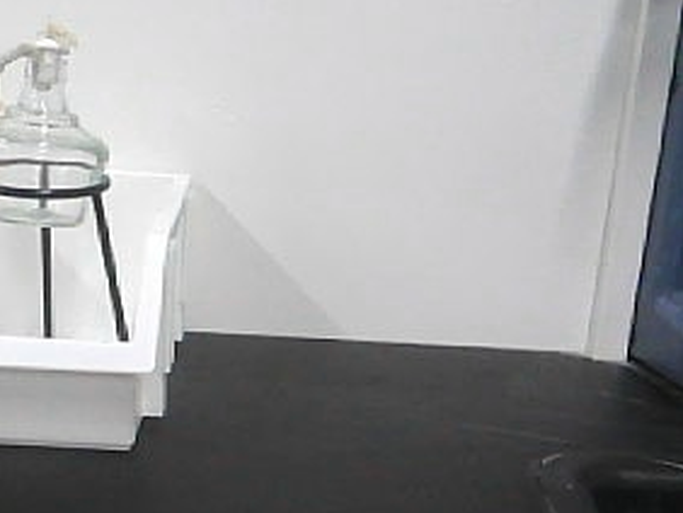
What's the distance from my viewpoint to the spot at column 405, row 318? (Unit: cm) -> approximately 86.0 centimetres
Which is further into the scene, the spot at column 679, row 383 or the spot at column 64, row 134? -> the spot at column 679, row 383
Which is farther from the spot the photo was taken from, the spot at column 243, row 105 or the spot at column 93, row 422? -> the spot at column 243, row 105
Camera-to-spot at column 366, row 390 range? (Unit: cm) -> approximately 76.0 centimetres
